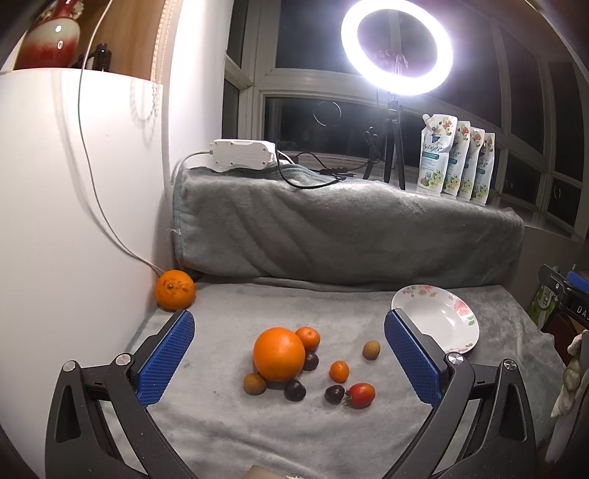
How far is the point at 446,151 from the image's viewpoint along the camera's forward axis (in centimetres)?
45.9

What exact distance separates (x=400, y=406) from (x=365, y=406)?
0.157 feet

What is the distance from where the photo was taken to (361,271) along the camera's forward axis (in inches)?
15.98

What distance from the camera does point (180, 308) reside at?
13.47 inches

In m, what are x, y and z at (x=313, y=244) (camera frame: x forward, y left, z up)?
(0.388, -0.039, 0.000)

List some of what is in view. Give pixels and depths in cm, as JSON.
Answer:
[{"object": "dark fruit", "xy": [334, 394], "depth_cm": 22.0}]

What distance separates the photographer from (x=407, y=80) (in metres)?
0.34

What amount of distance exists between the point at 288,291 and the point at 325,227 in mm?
139

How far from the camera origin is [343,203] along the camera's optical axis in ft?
1.17

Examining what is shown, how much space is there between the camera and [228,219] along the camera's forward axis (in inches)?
15.47

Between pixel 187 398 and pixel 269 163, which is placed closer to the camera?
pixel 187 398

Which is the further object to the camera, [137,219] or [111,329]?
[137,219]

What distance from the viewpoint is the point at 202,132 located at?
480 millimetres

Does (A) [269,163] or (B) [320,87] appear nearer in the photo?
(A) [269,163]

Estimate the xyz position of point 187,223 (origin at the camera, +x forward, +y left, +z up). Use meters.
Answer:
(0.374, 0.183, 0.039)

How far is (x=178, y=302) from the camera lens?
0.34 metres

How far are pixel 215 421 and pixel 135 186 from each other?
1.126 feet

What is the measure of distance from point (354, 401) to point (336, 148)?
1130mm
